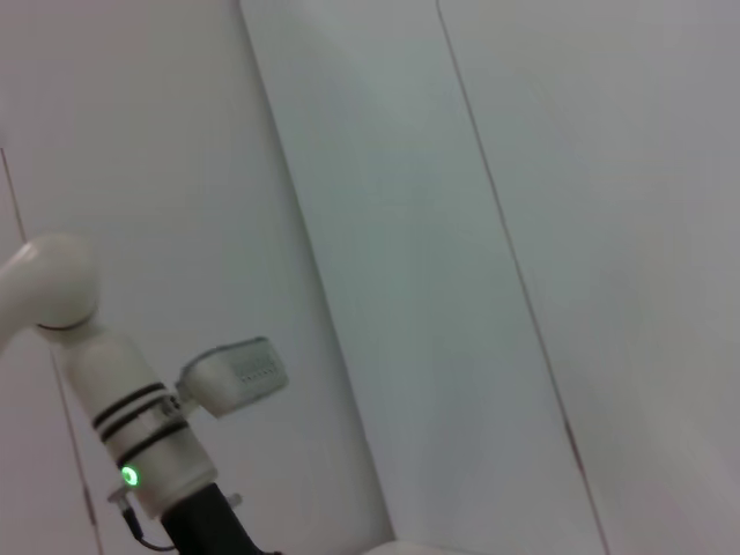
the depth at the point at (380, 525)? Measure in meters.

1.037 m

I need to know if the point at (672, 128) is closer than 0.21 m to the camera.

no

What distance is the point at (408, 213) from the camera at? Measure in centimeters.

82.8 cm

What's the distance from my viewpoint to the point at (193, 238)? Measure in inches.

38.6 in

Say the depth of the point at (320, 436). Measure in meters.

1.012 m

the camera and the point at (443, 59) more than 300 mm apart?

yes

